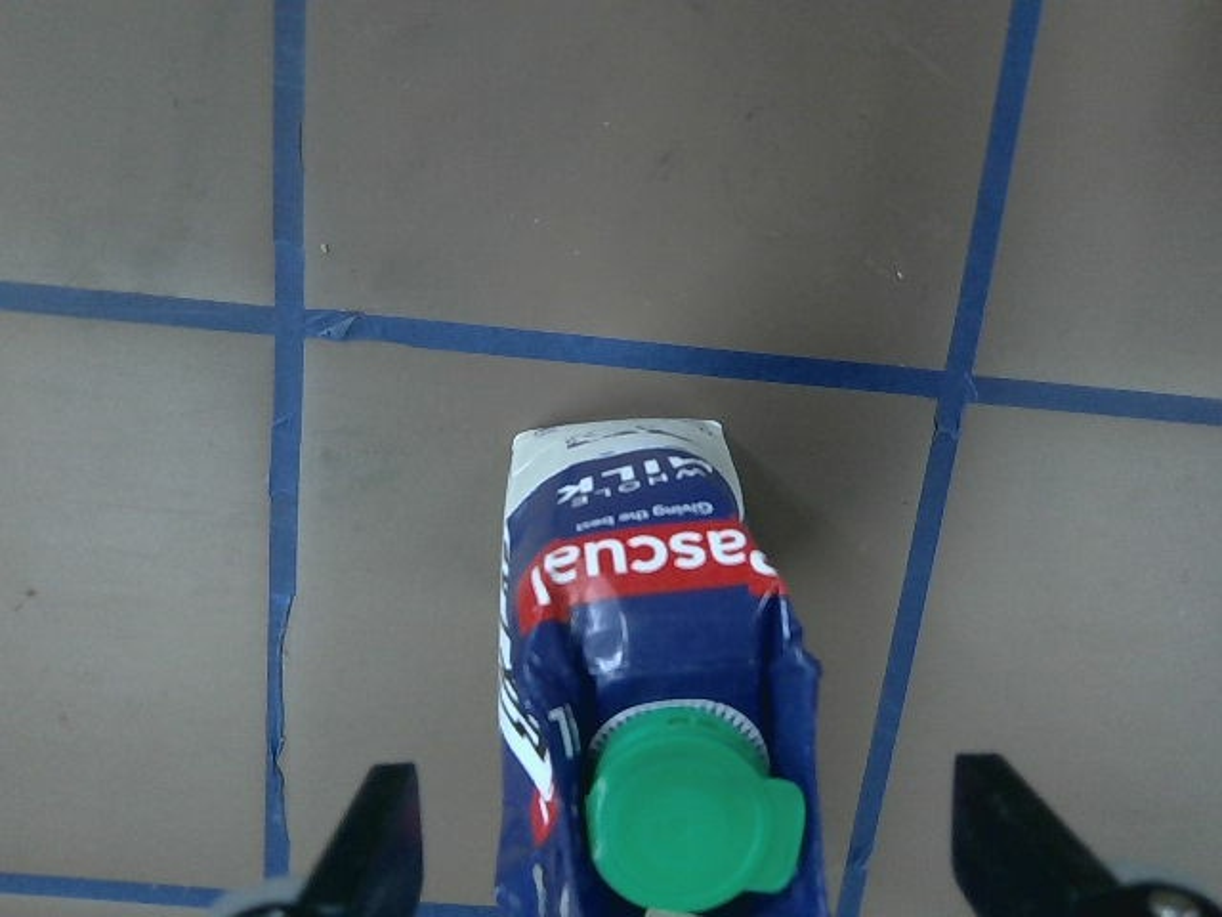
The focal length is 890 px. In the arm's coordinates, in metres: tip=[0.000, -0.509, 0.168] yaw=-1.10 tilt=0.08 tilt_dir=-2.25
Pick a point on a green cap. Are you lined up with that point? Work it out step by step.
Green cap: pixel (690, 818)
Going straight down, the gripper lands at: (680, 778)
Gap right in the image: about 0.000 m
Gap up in the image: about 0.004 m
Image right, in the arm's axes = (cos(yaw), sin(yaw)) = (cos(-1.10), sin(-1.10)) = (0.454, -0.891)
Image up, in the arm's axes = (-sin(yaw), cos(yaw)) = (0.891, 0.454)
Move = gap right * image right + gap up * image up = 0.000 * (0.454, -0.891) + 0.004 * (0.891, 0.454) = (0.004, 0.002) m
Target = tip + move = (0.000, -0.509) + (0.004, 0.002) = (0.004, -0.507) m
Length of the move = sqrt(0.004^2 + 0.002^2) = 0.004 m
Lined up (within 0.02 m)? 0.004 < 0.02, so yes
